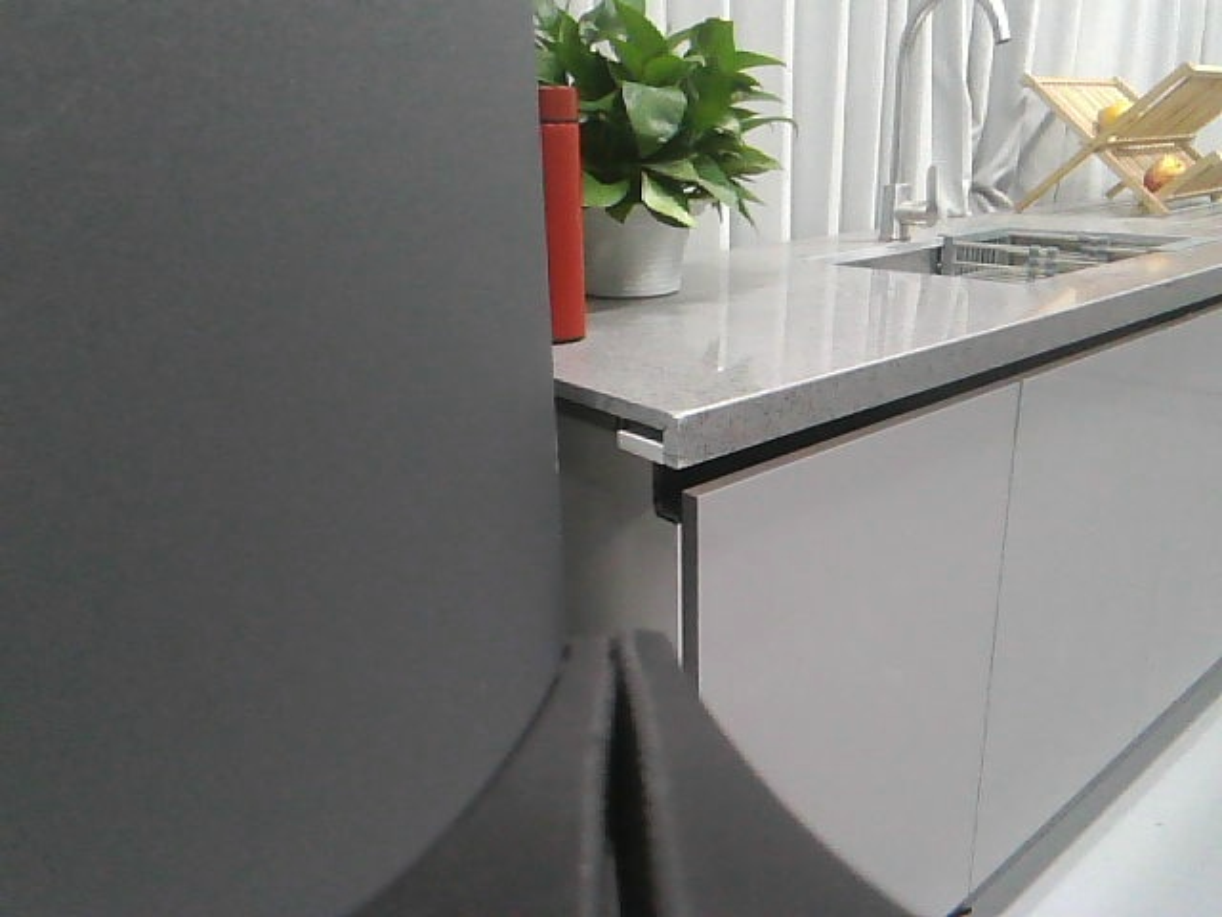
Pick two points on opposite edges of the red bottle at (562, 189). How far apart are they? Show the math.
Real span ~ 23.9 cm
Opposite edges: (557, 86), (571, 341)
Span in the image = sqrt((571 - 557)**2 + (341 - 86)**2) = 255 px
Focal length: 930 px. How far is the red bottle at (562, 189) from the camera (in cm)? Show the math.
Distance = focal length * real span / span in the image = 930 * 23.9 / 255 = 87.2 cm
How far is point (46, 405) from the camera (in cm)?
39.0
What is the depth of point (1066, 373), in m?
1.031
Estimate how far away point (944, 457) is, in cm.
91.4
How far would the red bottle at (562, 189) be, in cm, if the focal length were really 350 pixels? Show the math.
Distance = focal length * real span / span in the image = 350 * 23.9 / 255 = 32.8 cm
